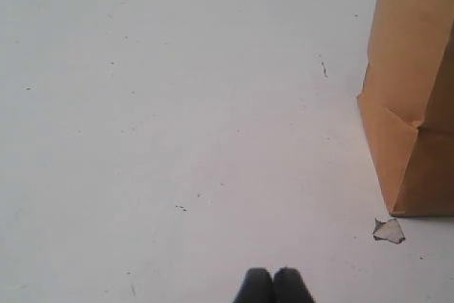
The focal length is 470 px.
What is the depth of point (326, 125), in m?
0.402
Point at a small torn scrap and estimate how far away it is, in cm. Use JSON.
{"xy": [387, 231], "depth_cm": 31.3}
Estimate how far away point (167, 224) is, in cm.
31.3
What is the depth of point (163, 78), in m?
0.453
